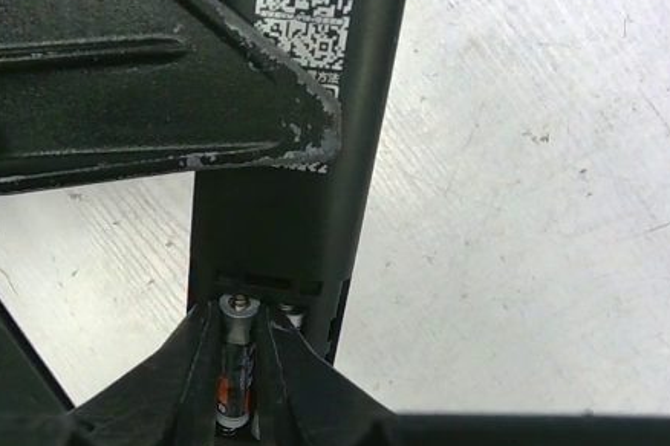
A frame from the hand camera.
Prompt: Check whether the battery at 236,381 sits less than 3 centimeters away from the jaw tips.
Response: yes

